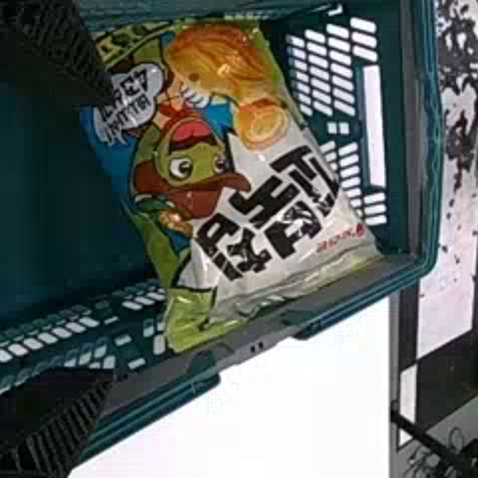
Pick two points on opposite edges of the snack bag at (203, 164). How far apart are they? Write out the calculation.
Actual size: about 13.3 cm
Endpoints: (123, 202), (302, 118)
Size in the image = sqrt((302 - 123)^2 + (202 - 118)^2) = 198 px
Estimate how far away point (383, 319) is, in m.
0.541
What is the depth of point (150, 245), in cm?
27.9
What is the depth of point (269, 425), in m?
0.477
